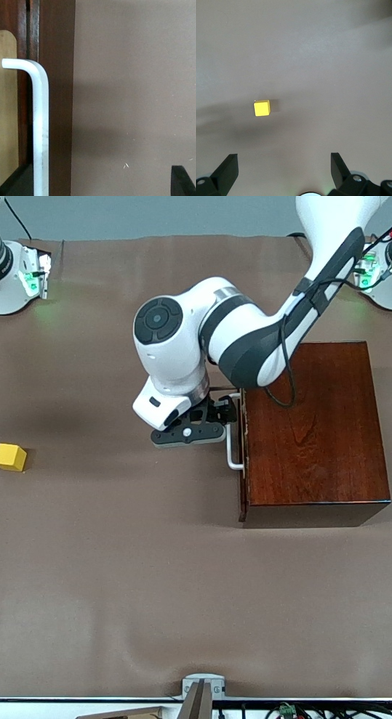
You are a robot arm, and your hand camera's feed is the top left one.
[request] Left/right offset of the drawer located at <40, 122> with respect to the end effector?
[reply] 43 mm to the left
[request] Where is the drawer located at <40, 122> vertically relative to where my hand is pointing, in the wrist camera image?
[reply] 38 mm up
